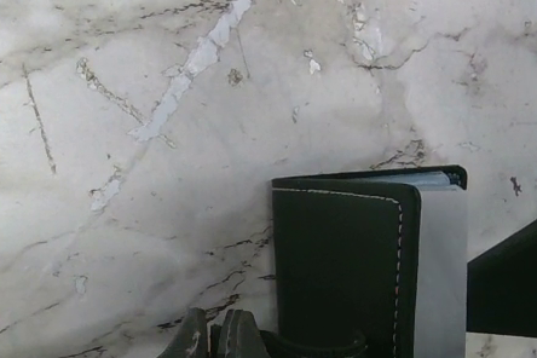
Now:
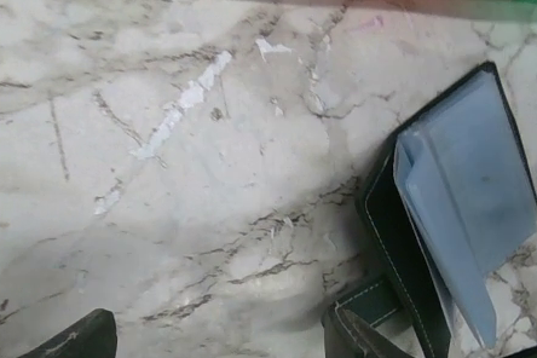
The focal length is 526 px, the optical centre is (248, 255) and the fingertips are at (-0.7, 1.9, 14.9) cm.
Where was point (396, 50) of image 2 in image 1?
out of view
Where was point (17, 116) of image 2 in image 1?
out of view
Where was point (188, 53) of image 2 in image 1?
[194, 3]
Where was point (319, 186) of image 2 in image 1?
[370, 156]
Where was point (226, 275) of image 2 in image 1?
[256, 270]
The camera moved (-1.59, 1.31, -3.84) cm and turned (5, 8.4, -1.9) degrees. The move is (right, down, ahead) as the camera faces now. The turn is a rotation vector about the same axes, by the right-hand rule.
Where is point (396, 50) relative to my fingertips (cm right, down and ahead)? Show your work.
In image 1: out of view, so can't triangulate
Depth ≈ 26.4 cm
Right of the camera = (x − centre x) × depth ÷ focal length = (396 − 248) × 26.4 ÷ 526 = 7.4 cm
Down from the camera = (y − centre y) × depth ÷ focal length = (50 − 255) × 26.4 ÷ 526 = -10.3 cm
From the fingertips = (right, down, depth) − fingertips = (7.4, -10.3, 26.4) − (-0.7, 1.9, 14.9) = (8.1, -12.2, 11.5) cm
Between the fingers? no
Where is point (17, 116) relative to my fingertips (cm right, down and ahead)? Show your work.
In image 1: out of view, so can't triangulate
Depth ≈ 17.9 cm
Right of the camera = (x − centre x) × depth ÷ focal length = (17 − 248) × 17.9 ÷ 526 = -7.9 cm
Down from the camera = (y − centre y) × depth ÷ focal length = (116 − 255) × 17.9 ÷ 526 = -4.7 cm
From the fingertips = (right, down, depth) − fingertips = (-7.9, -4.7, 17.9) − (-0.7, 1.9, 14.9) = (-7.2, -6.6, 3.0) cm
Between the fingers? no
